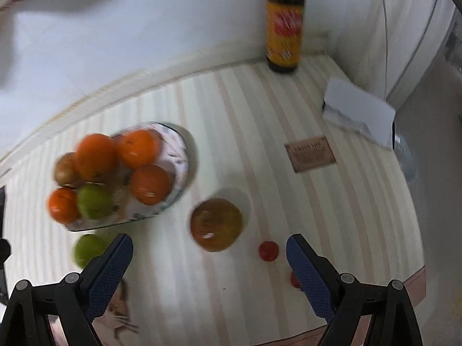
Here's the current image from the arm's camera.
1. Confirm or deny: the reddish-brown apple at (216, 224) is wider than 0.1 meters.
nope
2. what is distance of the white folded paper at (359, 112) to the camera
25.2 centimeters
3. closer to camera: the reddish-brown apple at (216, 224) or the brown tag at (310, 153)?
the reddish-brown apple
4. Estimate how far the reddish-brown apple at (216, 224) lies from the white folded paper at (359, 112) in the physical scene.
28.9 centimeters
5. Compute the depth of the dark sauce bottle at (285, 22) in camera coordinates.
22.1 centimeters
